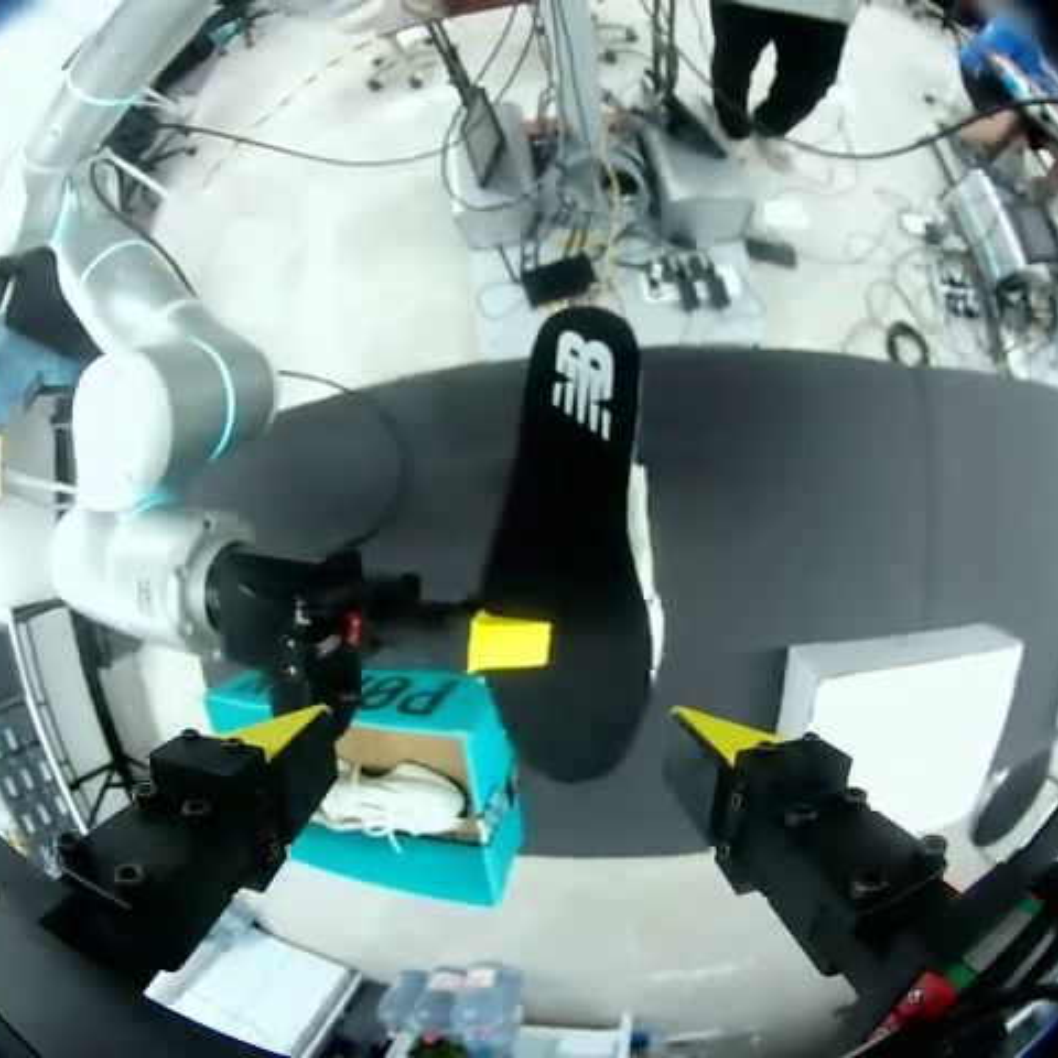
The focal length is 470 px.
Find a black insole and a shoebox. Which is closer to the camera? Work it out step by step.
Black insole: pixel (558, 567), depth ≈ 22.1 cm
Shoebox: pixel (426, 717), depth ≈ 46.4 cm
Compare the depths: 22.1 < 46.4
Answer: black insole
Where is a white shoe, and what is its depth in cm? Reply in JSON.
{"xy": [411, 799], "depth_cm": 56.2}
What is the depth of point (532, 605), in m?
0.23
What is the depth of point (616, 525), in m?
0.22
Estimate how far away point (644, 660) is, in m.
0.21
